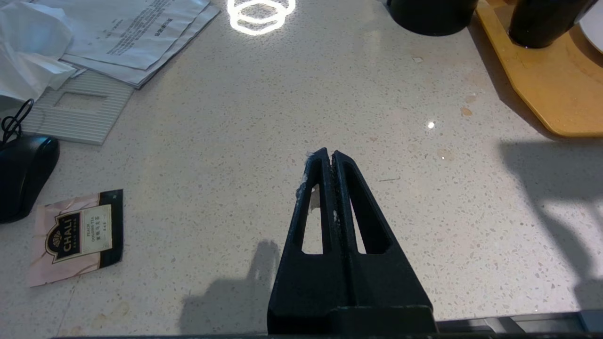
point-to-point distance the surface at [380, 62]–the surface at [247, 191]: 11.0 inches
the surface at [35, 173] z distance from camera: 14.0 inches
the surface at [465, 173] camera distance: 14.1 inches
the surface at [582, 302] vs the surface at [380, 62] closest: the surface at [582, 302]
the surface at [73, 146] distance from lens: 15.5 inches
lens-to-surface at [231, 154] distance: 14.9 inches
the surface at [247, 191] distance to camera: 13.9 inches
